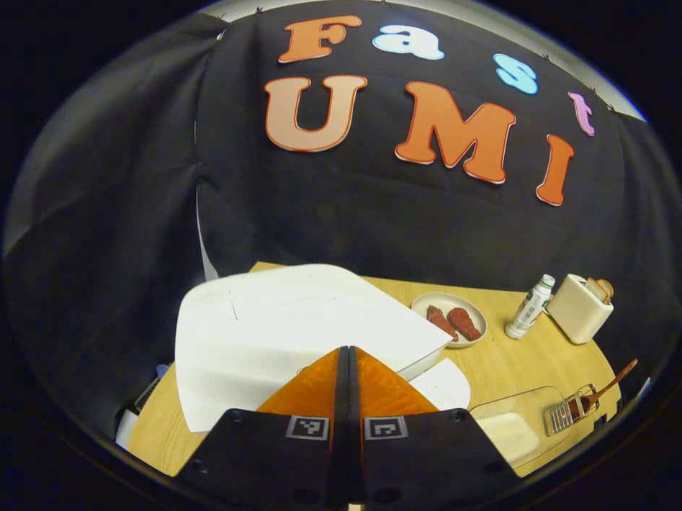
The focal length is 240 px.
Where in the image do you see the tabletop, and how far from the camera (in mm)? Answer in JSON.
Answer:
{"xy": [519, 357], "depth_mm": 369}

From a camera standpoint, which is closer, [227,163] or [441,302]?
[441,302]

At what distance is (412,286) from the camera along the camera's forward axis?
66.8 cm

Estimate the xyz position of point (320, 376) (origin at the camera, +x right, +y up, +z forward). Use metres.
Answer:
(-0.012, -0.074, 0.109)

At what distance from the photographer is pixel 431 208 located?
25.63 inches

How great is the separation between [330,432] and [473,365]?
0.461 meters

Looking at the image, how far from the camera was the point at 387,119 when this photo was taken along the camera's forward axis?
21.16 inches

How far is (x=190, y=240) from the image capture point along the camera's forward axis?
27.91 inches

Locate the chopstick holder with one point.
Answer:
(568, 414)

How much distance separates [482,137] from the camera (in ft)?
1.667

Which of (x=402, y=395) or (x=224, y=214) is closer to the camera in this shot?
(x=402, y=395)

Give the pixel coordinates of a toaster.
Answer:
[580, 308]

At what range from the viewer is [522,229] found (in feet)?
2.061

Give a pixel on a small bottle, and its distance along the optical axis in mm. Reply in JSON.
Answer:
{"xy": [530, 306], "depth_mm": 400}

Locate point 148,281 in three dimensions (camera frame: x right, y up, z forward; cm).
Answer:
(-60.1, -8.7, 52.9)

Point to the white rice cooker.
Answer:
[289,328]

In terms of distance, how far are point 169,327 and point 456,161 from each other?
113.7cm

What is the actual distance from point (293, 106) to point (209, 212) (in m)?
0.515

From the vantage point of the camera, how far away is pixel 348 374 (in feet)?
0.361

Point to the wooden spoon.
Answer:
(609, 382)

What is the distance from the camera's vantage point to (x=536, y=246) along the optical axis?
25.40 inches

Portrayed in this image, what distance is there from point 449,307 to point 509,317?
0.214 meters

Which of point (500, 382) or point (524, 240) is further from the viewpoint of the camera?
point (524, 240)
